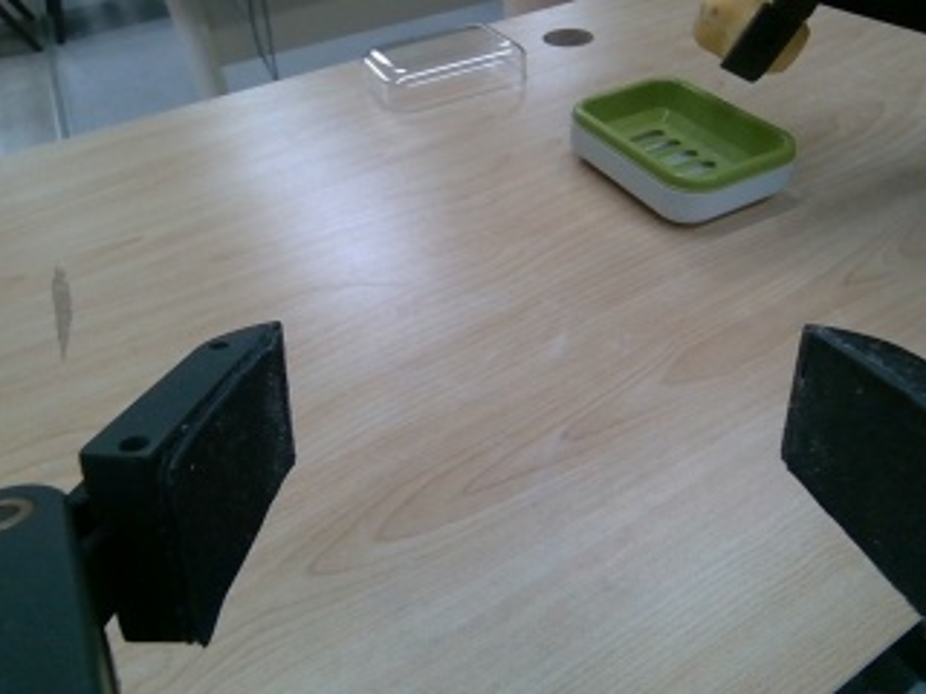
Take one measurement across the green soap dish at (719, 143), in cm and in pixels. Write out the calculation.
Physical size ≈ 13.8 cm
Opposite edges: (581, 102), (768, 195)
Apparent size = sqrt((768 - 581)^2 + (195 - 102)^2) = 209 px
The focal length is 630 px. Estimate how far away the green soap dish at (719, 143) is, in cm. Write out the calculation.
Distance from the camera = focal length * physical size / apparent size = 630 * 13.8 / 209 = 41.6 cm
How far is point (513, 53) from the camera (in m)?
0.545
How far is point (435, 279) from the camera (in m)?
0.362
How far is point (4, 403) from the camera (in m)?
0.317
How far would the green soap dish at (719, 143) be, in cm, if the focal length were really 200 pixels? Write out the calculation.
Distance from the camera = focal length * physical size / apparent size = 200 * 13.8 / 209 = 13.2 cm
